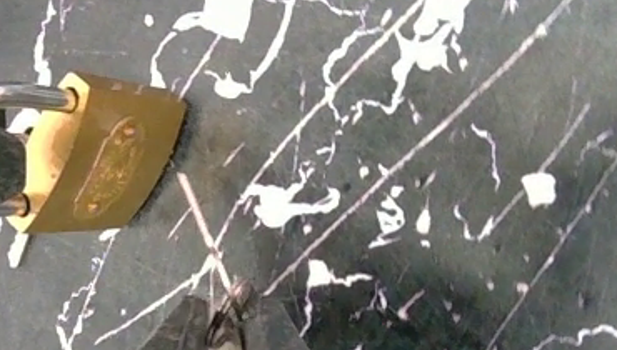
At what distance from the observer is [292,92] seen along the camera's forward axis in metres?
0.162

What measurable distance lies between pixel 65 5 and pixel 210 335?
94mm

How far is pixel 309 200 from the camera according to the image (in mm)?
160

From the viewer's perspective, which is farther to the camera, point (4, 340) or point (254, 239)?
point (4, 340)

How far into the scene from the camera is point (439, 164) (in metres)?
0.149

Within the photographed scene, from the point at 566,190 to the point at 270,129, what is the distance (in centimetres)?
6.3

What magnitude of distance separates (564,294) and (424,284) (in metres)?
0.027

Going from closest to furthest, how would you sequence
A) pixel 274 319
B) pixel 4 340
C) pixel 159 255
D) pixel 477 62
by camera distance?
pixel 274 319, pixel 477 62, pixel 159 255, pixel 4 340

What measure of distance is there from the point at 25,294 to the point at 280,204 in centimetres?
8.1

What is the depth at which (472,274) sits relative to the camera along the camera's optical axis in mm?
146

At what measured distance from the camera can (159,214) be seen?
17.5cm

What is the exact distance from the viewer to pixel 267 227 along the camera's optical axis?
0.538 ft

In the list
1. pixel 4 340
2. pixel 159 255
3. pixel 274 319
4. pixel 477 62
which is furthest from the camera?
pixel 4 340

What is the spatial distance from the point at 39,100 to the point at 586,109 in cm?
10.3

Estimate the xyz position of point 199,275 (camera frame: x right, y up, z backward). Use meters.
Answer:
(-0.026, -0.024, -0.171)

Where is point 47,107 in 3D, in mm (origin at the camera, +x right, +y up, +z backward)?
(-50, 13, -138)

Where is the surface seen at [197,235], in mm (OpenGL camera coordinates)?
(-27, -15, -171)

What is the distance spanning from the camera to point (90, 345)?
0.601ft

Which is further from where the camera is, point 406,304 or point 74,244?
point 74,244

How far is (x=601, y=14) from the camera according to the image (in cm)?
13.8

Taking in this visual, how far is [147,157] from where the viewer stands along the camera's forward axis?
0.164 m

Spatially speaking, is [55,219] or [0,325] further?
[0,325]

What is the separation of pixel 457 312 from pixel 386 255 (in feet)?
0.061
